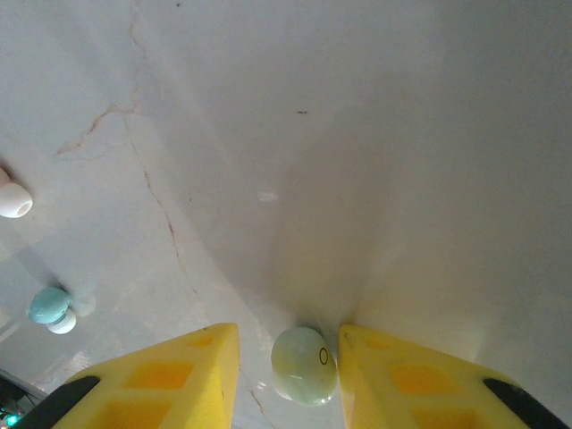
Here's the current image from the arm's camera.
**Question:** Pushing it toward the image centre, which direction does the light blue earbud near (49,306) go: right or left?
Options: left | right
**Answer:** right

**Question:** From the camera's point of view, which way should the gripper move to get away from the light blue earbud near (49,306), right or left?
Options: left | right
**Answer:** right

